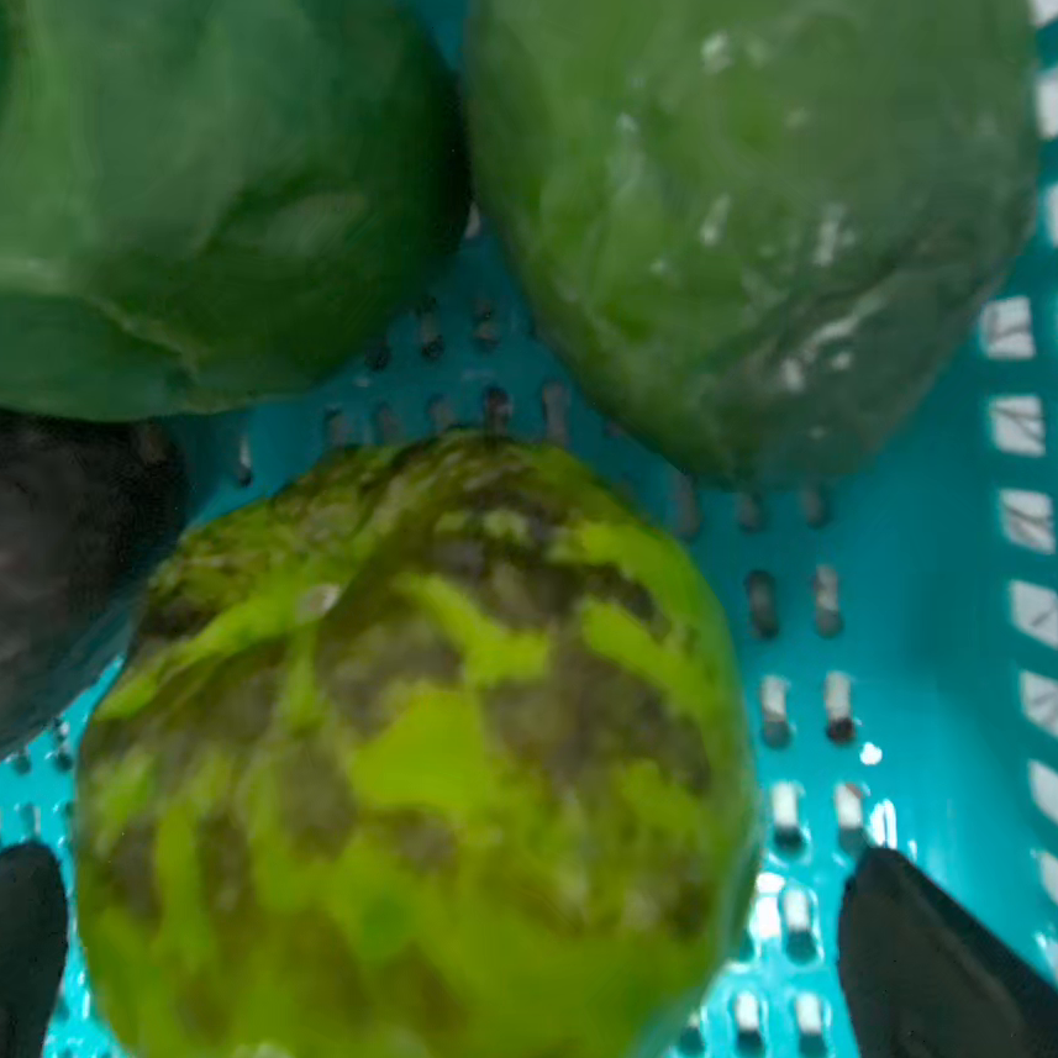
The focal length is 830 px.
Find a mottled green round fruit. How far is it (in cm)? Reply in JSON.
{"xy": [405, 808], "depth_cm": 6.9}
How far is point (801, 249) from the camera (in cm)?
7.4
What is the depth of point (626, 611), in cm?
7.9
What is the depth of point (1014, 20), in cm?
7.5
